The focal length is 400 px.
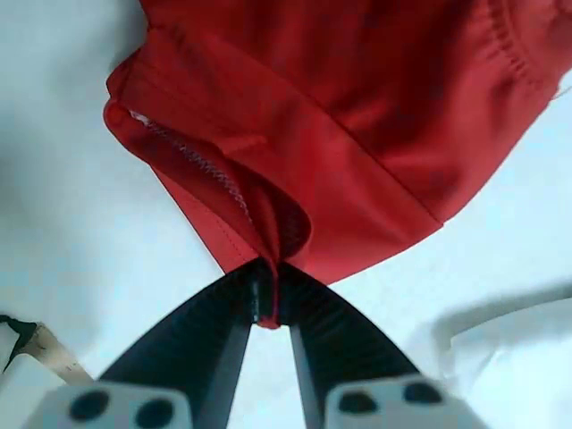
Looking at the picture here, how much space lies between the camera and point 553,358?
22.1 cm

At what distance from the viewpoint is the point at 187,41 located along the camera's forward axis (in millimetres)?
157

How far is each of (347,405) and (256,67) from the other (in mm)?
131

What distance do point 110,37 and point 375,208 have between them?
0.421 feet

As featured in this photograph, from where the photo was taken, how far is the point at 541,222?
0.225 metres

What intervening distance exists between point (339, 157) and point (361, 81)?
0.033m

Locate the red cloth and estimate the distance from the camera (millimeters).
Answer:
(357, 107), 170 millimeters

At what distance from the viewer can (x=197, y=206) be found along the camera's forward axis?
0.183 m

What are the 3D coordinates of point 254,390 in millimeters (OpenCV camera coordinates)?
(-15, 99, 224)

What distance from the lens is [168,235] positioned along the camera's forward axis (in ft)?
0.624

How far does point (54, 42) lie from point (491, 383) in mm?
263

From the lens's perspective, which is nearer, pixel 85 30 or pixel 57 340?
pixel 85 30

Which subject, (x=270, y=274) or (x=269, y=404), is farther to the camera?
(x=269, y=404)

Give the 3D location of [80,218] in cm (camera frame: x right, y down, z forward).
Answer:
(-8.9, 0.4, 18.0)

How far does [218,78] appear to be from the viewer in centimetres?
16.1

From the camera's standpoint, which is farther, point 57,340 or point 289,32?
point 57,340

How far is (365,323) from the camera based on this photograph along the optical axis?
0.332ft

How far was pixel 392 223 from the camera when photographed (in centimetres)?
17.5
